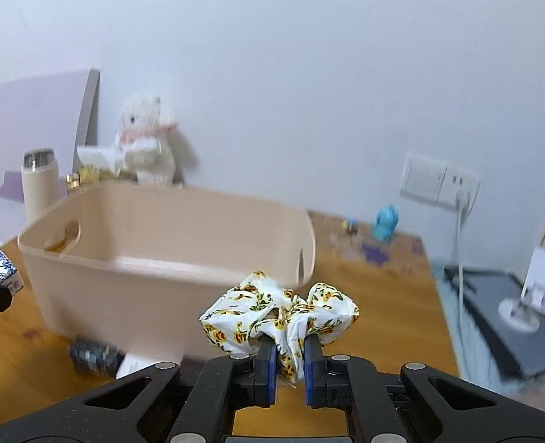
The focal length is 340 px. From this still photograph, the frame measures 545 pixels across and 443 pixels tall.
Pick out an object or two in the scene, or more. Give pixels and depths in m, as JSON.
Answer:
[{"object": "limp floral scrunchie", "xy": [279, 309], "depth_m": 0.135}]

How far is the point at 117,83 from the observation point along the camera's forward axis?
76.7cm

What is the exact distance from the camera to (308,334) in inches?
5.01

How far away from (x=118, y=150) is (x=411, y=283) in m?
0.62

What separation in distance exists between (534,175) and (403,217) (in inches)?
13.39

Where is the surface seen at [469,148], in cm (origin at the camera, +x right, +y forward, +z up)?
(41.5, 63.3, 16.9)

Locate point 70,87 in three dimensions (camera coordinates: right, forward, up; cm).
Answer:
(-54.0, 74.7, 37.4)

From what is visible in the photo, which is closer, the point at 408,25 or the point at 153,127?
the point at 408,25

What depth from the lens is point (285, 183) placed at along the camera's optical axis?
0.76 m

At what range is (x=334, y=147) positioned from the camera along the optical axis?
2.326 ft

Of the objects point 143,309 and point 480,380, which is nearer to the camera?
point 143,309

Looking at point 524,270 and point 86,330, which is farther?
point 524,270

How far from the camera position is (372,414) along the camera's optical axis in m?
0.06

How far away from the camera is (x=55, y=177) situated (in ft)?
1.50

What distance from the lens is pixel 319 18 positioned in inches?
24.33

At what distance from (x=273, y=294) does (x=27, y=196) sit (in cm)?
49.6

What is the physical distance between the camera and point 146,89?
2.485 feet

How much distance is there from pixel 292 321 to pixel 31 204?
1.654 feet
